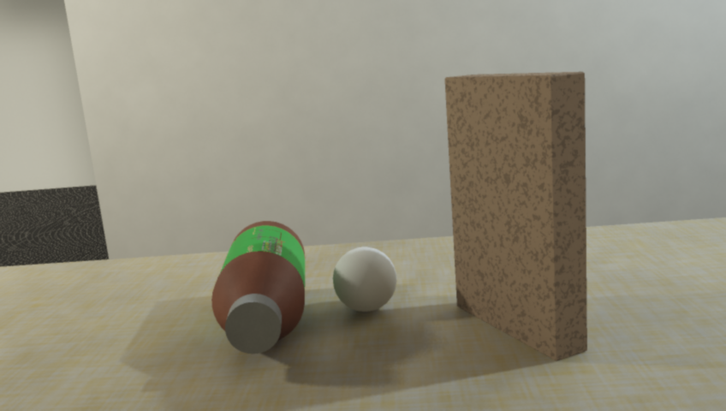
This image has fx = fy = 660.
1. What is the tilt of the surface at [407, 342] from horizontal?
0°
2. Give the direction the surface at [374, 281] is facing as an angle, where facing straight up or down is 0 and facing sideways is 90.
77°
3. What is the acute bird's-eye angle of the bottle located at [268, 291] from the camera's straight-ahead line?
4°
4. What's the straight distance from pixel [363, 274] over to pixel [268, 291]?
7.1 cm
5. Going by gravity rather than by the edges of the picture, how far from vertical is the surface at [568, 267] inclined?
0°
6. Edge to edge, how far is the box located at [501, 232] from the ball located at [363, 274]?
3.9 cm
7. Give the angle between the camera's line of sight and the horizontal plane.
12°
